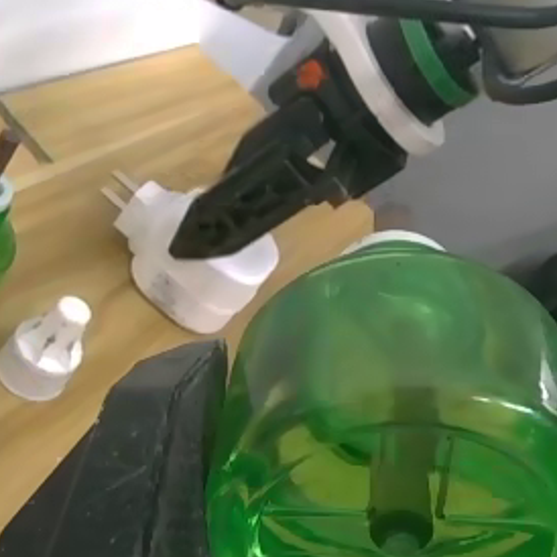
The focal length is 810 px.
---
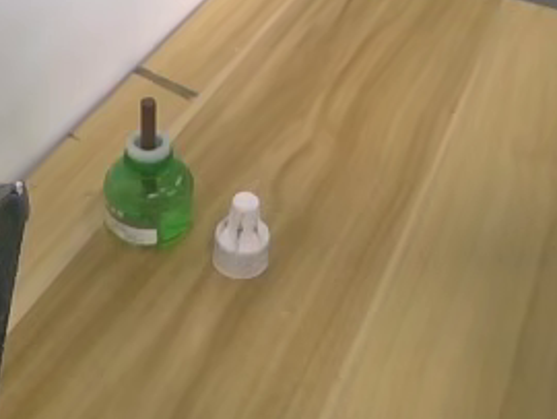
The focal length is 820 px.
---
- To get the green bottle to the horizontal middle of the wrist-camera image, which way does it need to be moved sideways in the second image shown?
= right
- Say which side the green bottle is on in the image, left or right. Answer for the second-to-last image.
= right
